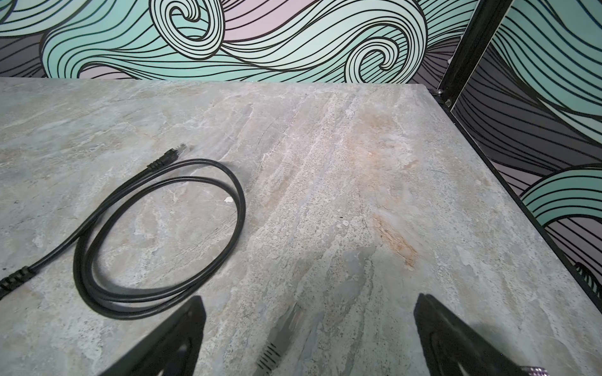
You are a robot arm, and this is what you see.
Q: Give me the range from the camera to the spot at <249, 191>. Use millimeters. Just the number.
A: 239
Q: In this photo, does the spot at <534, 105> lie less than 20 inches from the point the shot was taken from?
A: Yes.
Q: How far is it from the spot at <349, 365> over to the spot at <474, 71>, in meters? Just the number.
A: 0.466
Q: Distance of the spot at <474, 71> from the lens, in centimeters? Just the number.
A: 36.5
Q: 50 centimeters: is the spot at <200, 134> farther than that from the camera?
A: No.
